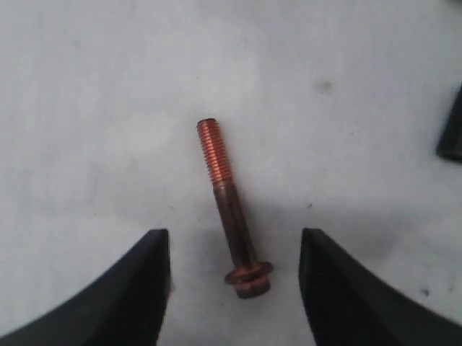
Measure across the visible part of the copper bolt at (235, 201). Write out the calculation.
Actual span: about 6.9 cm
Edges: (223, 135), (253, 296)
Span in the image = sqrt((253 - 223)^2 + (296 - 135)^2) = 164 px
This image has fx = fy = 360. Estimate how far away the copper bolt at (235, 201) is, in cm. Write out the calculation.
Depth = focal length * actual span / span in the image = 360 * 6.9 / 164 = 15.1 cm
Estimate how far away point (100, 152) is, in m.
0.155
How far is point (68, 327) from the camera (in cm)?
6.5
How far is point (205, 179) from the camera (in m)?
0.158
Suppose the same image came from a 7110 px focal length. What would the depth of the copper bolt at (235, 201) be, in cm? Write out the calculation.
Depth = focal length * actual span / span in the image = 7110 * 6.9 / 164 = 299.1 cm
